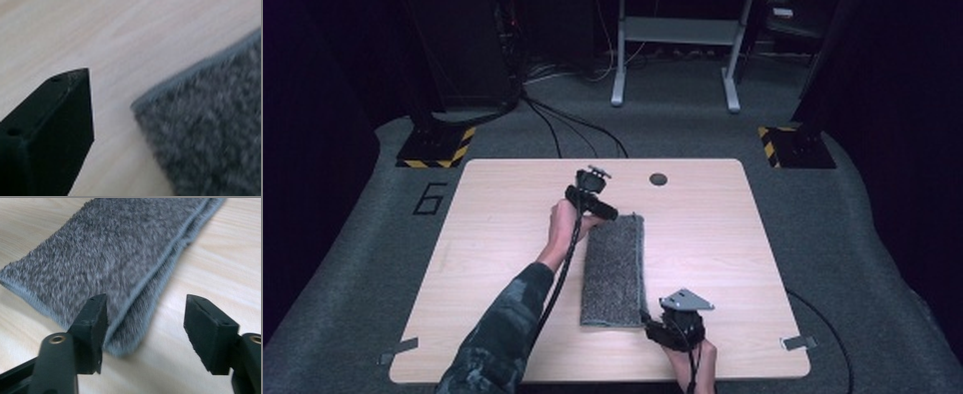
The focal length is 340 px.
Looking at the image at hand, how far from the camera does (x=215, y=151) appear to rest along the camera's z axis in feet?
0.56

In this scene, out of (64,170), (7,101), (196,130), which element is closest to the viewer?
(64,170)

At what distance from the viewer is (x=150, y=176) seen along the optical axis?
0.582 ft

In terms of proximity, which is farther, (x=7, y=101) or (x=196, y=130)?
(x=7, y=101)

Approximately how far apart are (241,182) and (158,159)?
1.74 inches

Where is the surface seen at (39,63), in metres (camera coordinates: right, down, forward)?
(-0.052, -0.020, 0.206)

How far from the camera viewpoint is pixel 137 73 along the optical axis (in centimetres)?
19.2

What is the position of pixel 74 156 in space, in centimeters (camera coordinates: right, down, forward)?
(-1.4, 1.5, 9.4)

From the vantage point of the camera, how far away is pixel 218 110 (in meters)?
0.18

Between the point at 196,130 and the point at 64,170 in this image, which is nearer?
the point at 64,170

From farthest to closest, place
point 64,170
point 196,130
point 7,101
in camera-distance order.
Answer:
point 7,101
point 196,130
point 64,170

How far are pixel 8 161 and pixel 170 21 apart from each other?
0.473 ft

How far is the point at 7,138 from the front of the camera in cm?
7.1

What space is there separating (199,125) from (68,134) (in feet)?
0.33

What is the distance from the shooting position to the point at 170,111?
18.2cm

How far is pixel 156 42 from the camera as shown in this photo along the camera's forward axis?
0.635ft

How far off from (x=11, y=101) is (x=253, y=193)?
14.2 centimetres

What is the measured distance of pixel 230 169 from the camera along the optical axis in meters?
0.17

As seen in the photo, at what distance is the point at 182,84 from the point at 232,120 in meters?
0.03

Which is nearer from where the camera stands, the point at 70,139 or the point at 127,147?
the point at 70,139

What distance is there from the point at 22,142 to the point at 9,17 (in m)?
0.17

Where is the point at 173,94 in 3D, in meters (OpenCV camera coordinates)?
(0.024, -0.002, 0.184)

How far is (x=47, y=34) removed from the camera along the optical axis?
209 millimetres
